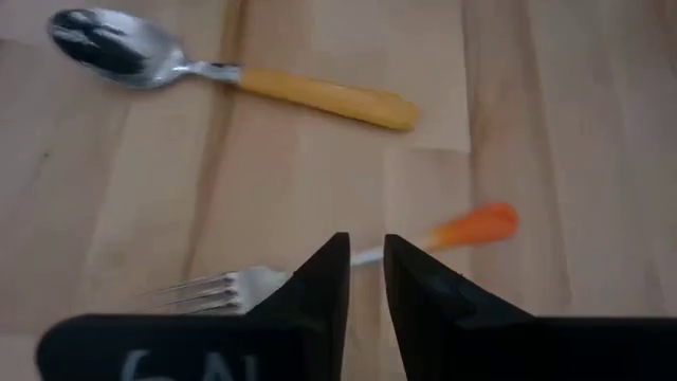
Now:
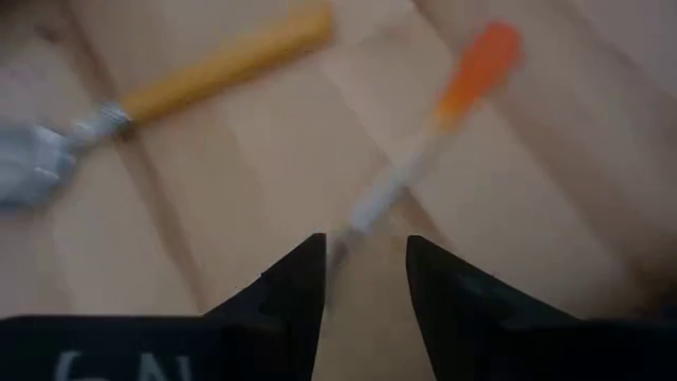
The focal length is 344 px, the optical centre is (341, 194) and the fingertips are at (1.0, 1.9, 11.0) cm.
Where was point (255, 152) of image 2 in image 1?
[303, 168]
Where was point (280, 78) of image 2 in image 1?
[354, 132]
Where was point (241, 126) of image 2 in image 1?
[306, 143]
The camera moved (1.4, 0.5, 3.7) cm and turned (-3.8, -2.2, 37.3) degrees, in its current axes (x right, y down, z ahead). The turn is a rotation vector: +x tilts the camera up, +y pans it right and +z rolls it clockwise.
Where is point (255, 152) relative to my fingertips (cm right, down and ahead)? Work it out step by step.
Match in image 1: (303, 168)
Lens distortion: small
Without the rotation = (303, 168) rotated by (3.8, 2.2, -37.3) degrees = (300, 171)
Parallax in x = 300 - 255 = 45 px
Pixels from centre = 300 - 341 = -41 px
Depth = (focal length * move right - pixels from centre * move ahead) / parallax = (344 * 1.4 - (-41) * 3.7) / 45 = (481.6 - (-151.7)) / 45 = 633.3 / 45 = 14.1 cm
Right of the camera = (x - centre x) * depth / focal length = (255 - 341) * 14.1 / 344 = -3.5 cm
Down from the camera = (y - centre y) * depth / focal length = (152 - 194) * 14.1 / 344 = -1.7 cm
Offset = (right, down, depth) - fingertips = (-3.5, -1.7, 14.1) - (1.0, 1.9, 11.0) = (-4.5, -3.6, 3.1) cm
Between the fingers? no
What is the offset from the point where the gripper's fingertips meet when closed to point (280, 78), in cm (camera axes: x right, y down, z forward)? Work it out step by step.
Match in image 1: (354, 132)
Lens distortion: small
Without the rotation = (354, 132) rotated by (3.8, 2.2, -37.3) degrees = (319, 110)
Parallax in x = 319 - 280 = 39 px
Pixels from centre = 319 - 341 = -22 px
Depth = (focal length * move right - pixels from centre * move ahead) / parallax = (344 * 1.4 - (-22) * 3.7) / 39 = (481.6 - (-81.4)) / 39 = 563 / 39 = 14.4 cm
Right of the camera = (x - centre x) * depth / focal length = (280 - 341) * 14.4 / 344 = -2.6 cm
Down from the camera = (y - centre y) * depth / focal length = (78 - 194) * 14.4 / 344 = -4.9 cm
Offset = (right, down, depth) - fingertips = (-2.6, -4.9, 14.4) - (1.0, 1.9, 11.0) = (-3.6, -6.8, 3.4) cm
Between the fingers? no
